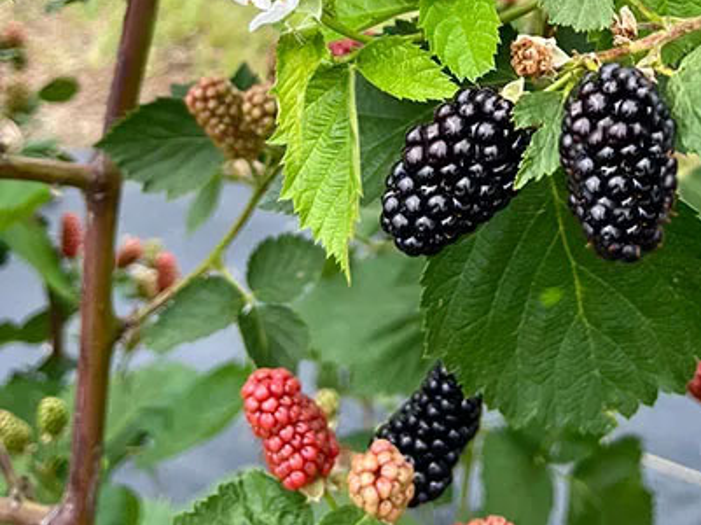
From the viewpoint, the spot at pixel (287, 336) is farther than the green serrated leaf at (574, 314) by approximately 96 millimeters.
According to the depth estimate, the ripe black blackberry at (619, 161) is 275 millimeters from the camera.
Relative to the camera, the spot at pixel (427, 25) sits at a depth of 312 millimeters.
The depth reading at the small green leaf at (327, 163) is 306 millimeters.
